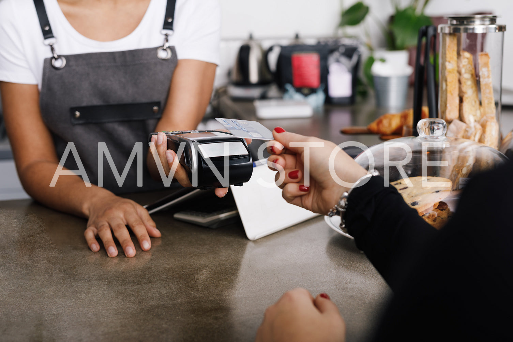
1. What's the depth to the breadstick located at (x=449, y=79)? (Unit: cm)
It's about 138.4 centimeters away.
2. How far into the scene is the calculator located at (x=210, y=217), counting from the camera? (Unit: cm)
About 129.3 centimeters.
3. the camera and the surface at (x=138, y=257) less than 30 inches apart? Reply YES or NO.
NO
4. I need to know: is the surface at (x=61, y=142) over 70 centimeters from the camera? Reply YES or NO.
YES
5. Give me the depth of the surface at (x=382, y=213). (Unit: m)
Close to 0.985 meters.
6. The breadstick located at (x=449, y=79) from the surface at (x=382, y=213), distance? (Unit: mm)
roughly 512 millimeters
